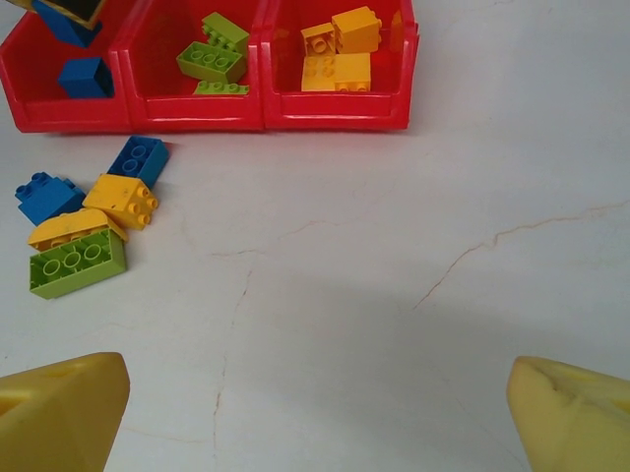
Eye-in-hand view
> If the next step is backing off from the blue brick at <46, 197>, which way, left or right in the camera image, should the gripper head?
Right.
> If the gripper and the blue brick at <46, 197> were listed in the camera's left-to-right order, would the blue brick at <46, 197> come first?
Yes.
